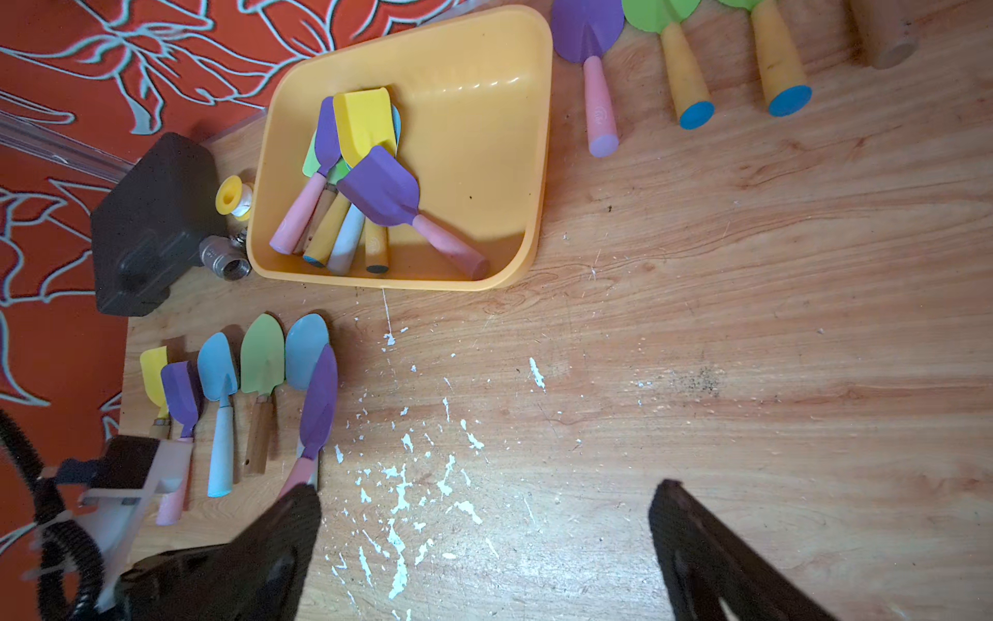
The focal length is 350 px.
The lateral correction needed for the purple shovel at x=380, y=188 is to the left.
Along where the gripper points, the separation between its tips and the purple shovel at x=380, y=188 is 14 inches.
